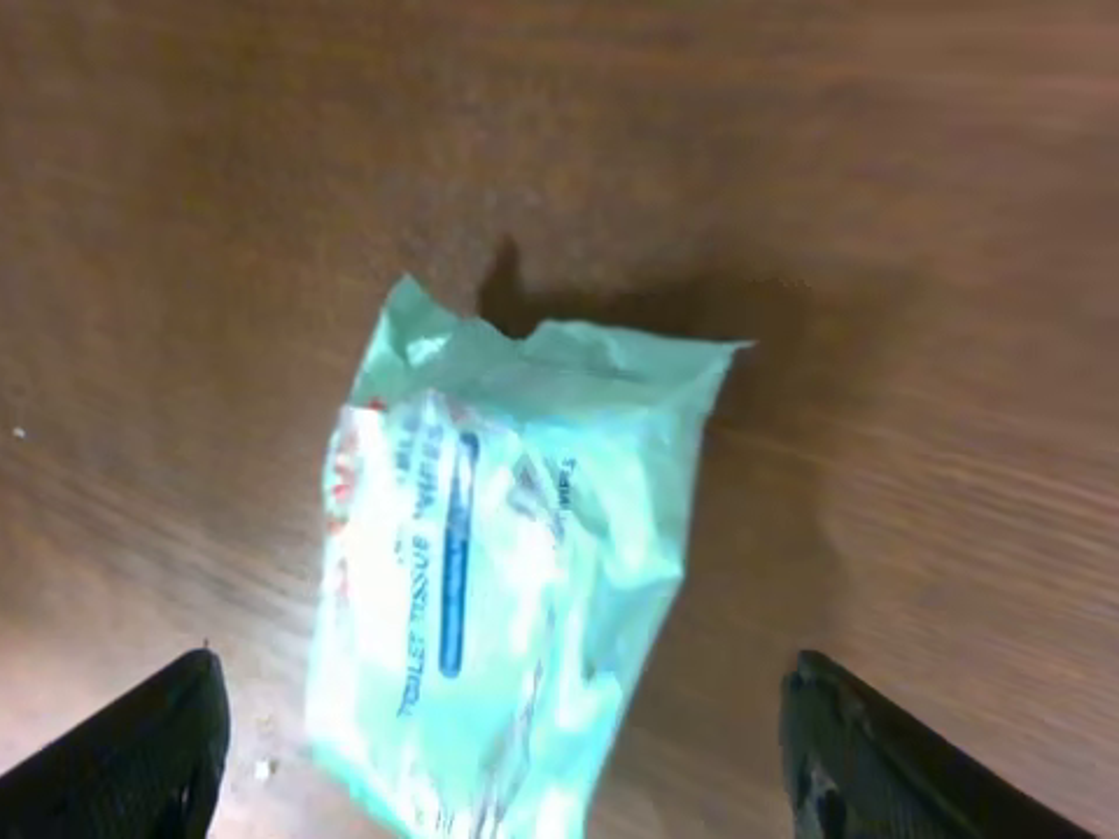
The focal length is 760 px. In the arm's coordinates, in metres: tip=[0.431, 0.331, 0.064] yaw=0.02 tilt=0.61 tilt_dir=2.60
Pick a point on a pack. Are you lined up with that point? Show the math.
Pack: at (511, 572)
Going straight down, the gripper lands at: (613, 596)
Gap right in the image ≈ -0.017 m
Gap up in the image ≈ 0.003 m
Image right, in the arm's axes = (cos(yaw), sin(yaw)) = (cos(0.02), sin(0.02)) = (1.000, 0.020)
Image up, in the arm's axes = (-sin(yaw), cos(yaw)) = (-0.020, 1.000)
Move = gap right · image right + gap up · image up = -0.017 · (1.000, 0.020) + 0.003 · (-0.020, 1.000) = (-0.017, 0.003) m
Target = tip + move = (0.431, 0.331) + (-0.017, 0.003) = (0.414, 0.334) m
Length of the move = √((-0.017)² + 0.003²) = 0.017 m
Lined up (within 0.02 m)? 0.017 < 0.02, so yes
